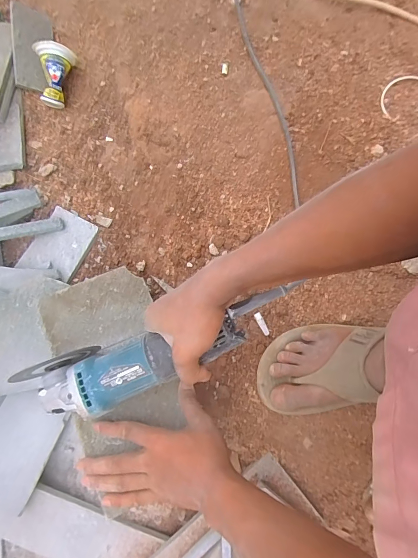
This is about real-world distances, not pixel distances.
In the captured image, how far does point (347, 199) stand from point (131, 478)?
380 mm

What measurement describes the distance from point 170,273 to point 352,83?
0.446m

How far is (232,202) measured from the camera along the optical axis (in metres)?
0.547

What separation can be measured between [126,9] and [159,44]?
0.298 ft

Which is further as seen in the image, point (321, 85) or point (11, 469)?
point (321, 85)

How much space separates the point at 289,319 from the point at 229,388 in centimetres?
14.2

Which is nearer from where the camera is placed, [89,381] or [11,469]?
[89,381]

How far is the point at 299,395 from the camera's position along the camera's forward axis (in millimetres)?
444

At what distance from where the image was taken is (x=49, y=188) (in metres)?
0.564

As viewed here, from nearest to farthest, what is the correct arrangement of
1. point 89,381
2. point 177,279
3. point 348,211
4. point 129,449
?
point 348,211 < point 89,381 < point 129,449 < point 177,279

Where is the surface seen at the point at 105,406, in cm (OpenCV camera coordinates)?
(-11.5, 14.1, 36.5)

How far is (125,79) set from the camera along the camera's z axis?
1.914 ft

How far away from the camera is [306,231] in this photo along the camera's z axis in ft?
0.905

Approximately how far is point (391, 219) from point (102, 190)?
0.457 metres

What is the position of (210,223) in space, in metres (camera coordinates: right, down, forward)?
(0.002, -0.092, 0.543)

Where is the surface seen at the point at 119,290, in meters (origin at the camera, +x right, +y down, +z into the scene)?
(-0.131, 0.017, 0.480)

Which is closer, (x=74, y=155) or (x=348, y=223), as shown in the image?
(x=348, y=223)

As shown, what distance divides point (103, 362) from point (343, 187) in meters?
0.301

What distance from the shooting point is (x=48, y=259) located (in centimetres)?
52.9

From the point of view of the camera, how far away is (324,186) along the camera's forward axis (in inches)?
21.82

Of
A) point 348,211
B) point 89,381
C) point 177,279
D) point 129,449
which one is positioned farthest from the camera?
point 177,279

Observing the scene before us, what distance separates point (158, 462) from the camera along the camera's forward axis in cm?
37.5

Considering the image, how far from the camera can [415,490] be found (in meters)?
0.116
